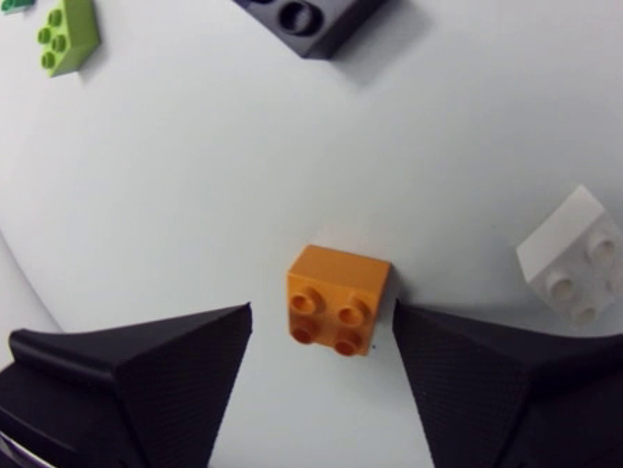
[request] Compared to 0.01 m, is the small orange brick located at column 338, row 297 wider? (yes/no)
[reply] Yes
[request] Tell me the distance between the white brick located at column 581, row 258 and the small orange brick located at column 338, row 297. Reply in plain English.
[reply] It comes to 0.08 m.
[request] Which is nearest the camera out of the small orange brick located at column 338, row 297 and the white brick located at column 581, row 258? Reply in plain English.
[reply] I'd say the white brick.
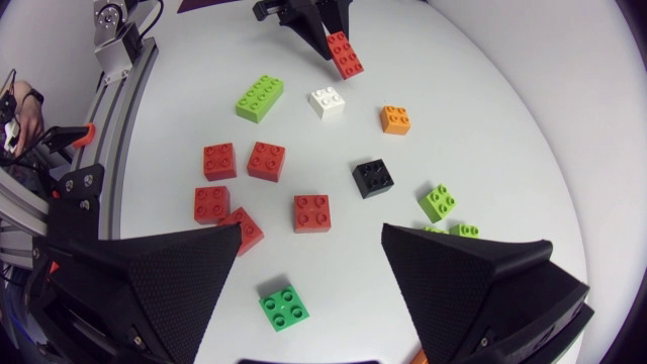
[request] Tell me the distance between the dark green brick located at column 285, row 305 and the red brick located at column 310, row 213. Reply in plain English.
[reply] It comes to 0.08 m.
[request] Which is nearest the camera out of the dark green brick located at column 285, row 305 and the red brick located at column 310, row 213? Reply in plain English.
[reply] I'd say the dark green brick.
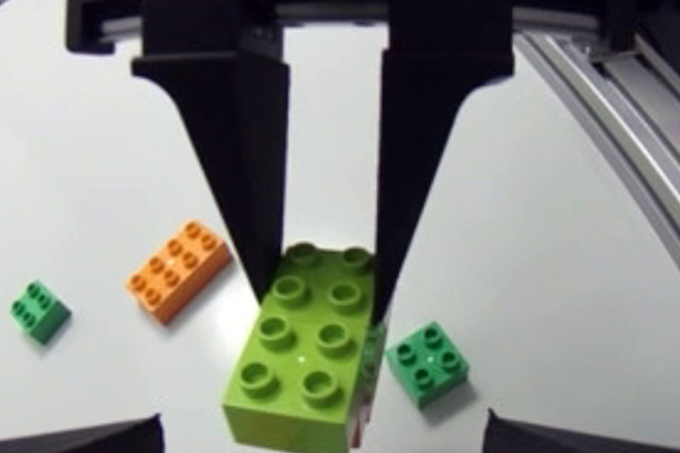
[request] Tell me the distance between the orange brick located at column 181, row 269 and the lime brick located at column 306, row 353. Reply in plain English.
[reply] It comes to 0.21 m.
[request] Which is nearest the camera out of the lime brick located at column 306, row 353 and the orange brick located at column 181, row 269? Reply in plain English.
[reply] I'd say the lime brick.
